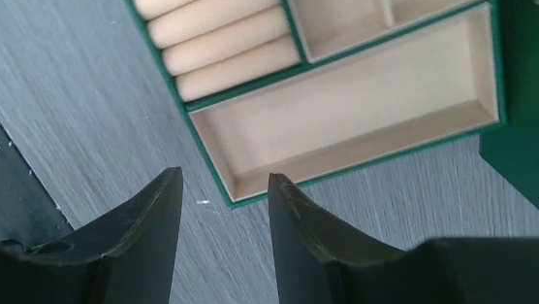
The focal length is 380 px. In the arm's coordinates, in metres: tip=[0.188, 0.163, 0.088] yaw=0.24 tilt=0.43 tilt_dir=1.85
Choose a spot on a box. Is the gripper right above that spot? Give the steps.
Box: pixel (369, 66)
Spot straight below the gripper: (228, 108)
Offset right in the picture ≈ 0.076 m
Offset up in the picture ≈ 0.026 m
Picture right, in the arm's axes = (cos(yaw), sin(yaw)) = (cos(0.24), sin(0.24)) = (0.971, 0.238)
Picture up, in the arm's axes = (-sin(yaw), cos(yaw)) = (-0.238, 0.971)
Move = offset right · picture right + offset up · picture up = 0.076 · (0.971, 0.238) + 0.026 · (-0.238, 0.971) = (0.068, 0.043) m
New position = tip + move = (0.188, 0.163) + (0.068, 0.043) = (0.256, 0.206) m
Distance to move = √(0.068² + 0.043²) = 0.080 m
Lined up (within 0.02 m)? 0.080 ≥ 0.02, so no
